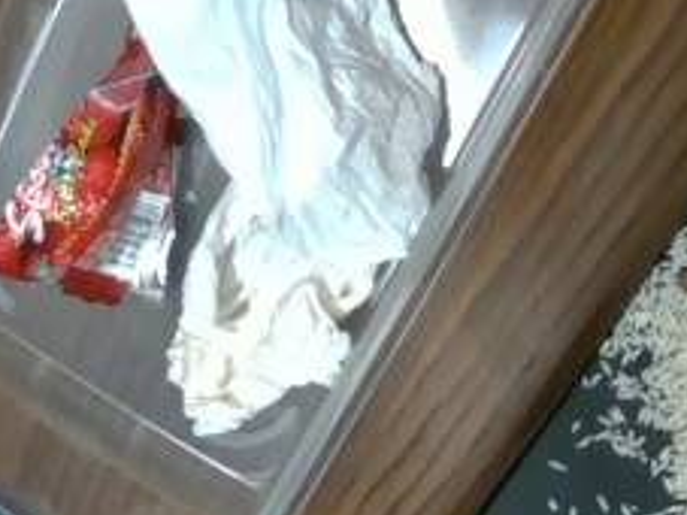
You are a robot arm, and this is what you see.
please estimate depth for the surface at [579, 349]
Report lengths in millimeters. 342 mm
Please report the distance between the lens and the surface at [385, 352]. Report lengths in millimeters. 355 mm
Less than 170 mm between the lens and the surface at [189, 213]? No
please estimate depth for the surface at [428, 186]
Report lengths in millimeters. 312 mm
Judging from the image, how far is the surface at [189, 213] from the surface at [585, 43]? Report lengths in millimeters. 151 mm
Next, the distance between the surface at [416, 389] and the surface at [428, 186]. Report lengths in millimeters. 83 mm
How far into the scene is the surface at [585, 43], counting from the camera? Report lengths in millimeters. 327 mm
In this image, is the surface at [416, 389] over 200 mm away from the camera? Yes
